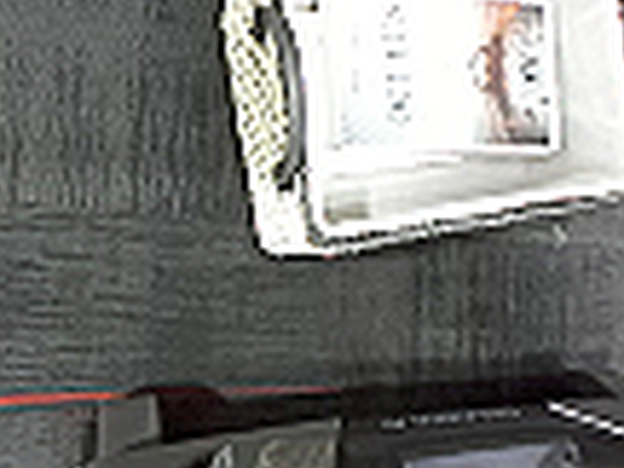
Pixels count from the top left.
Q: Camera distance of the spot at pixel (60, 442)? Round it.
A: 20 inches
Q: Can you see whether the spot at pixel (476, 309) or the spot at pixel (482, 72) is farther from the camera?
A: The spot at pixel (476, 309)
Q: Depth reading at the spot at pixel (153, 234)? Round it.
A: 22 inches
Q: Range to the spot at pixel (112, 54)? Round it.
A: 21 inches
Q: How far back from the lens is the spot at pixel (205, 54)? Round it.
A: 23 inches
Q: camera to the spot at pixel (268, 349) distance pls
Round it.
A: 23 inches
